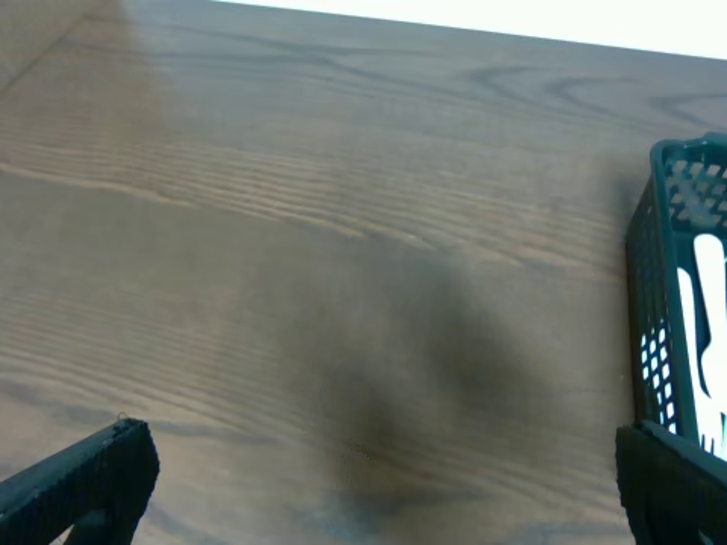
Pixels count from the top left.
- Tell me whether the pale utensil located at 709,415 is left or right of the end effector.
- Right.
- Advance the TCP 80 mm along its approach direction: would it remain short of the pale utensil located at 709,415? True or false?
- True.
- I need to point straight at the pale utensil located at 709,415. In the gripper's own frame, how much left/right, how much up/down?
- 222 mm to the right, 157 mm down.
